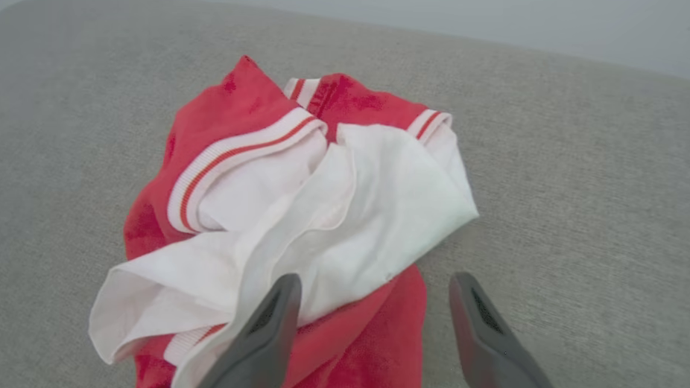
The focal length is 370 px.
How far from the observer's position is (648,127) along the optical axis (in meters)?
0.236

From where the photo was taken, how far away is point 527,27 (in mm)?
418

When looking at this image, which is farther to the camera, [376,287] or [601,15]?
[601,15]

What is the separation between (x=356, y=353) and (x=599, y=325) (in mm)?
123

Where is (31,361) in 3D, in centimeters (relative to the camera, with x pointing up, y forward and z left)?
(-9.9, 21.8, 18.5)

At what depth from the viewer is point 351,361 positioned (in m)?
0.146

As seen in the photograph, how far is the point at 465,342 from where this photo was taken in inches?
3.35

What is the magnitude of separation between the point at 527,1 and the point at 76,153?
45.0cm

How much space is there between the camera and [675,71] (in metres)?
0.387

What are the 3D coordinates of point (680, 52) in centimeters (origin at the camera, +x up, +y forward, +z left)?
(15.0, 37.0, -35.2)

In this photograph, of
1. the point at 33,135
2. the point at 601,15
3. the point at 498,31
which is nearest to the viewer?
the point at 33,135

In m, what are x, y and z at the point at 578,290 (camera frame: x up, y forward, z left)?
(-0.050, 0.182, -0.121)

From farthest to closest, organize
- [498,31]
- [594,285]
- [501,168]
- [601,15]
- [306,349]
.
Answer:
[498,31] > [601,15] > [501,168] > [594,285] > [306,349]

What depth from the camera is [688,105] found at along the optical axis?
0.244 metres

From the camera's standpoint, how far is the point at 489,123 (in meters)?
0.251

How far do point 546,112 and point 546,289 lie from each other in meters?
0.130

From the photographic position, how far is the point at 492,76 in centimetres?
28.0

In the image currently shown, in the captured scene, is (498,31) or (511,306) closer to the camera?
(511,306)

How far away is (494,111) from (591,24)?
0.239m

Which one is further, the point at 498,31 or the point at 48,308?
the point at 498,31

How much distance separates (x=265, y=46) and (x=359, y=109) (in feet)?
0.576

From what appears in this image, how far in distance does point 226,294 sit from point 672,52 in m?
0.494

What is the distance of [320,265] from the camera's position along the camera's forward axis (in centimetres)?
12.8
